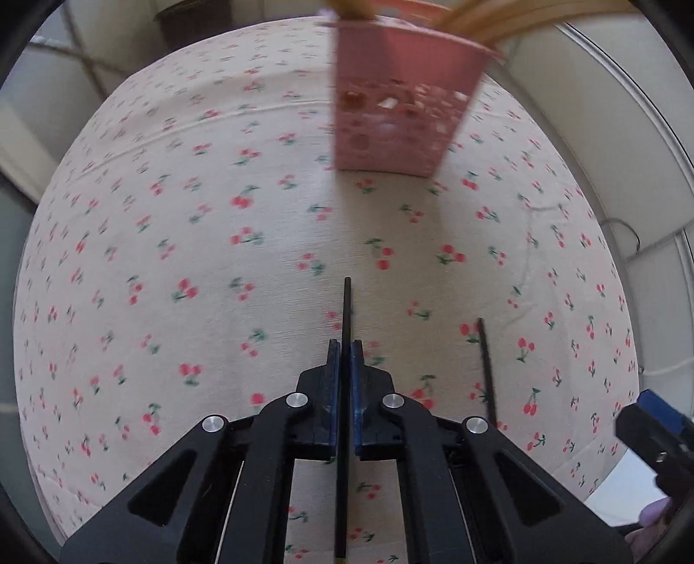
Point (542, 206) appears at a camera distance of 16.8 cm.
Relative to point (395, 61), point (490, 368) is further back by 4.9 cm.
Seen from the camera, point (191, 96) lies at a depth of 17.6 cm.
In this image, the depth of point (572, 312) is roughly 14.3 cm.
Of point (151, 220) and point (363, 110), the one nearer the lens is point (363, 110).
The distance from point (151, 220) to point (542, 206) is 29.1 cm.
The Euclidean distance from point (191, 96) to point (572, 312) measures 37.4 cm.
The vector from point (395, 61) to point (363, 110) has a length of 3.3 cm.
